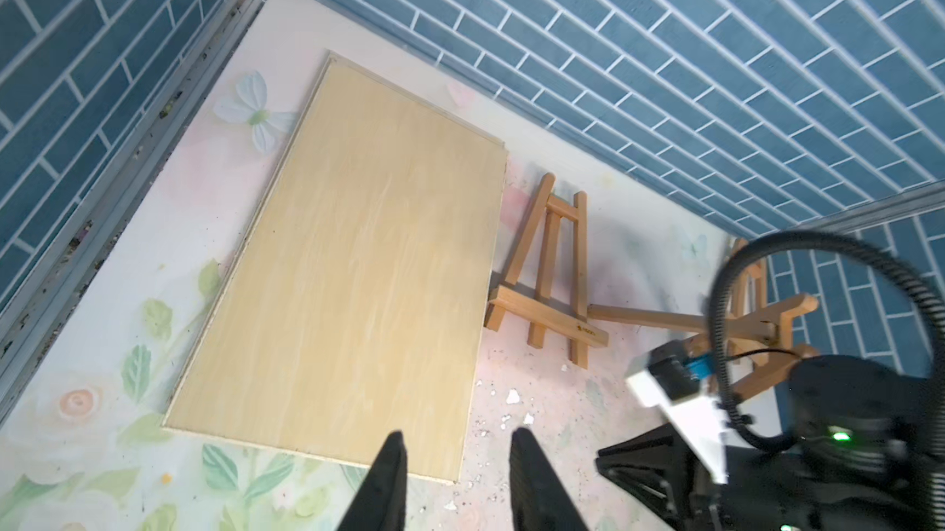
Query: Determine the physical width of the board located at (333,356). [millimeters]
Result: about 312 millimeters
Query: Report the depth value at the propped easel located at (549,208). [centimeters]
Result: about 63.0 centimeters
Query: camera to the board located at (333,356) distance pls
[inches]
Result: about 16.3 inches
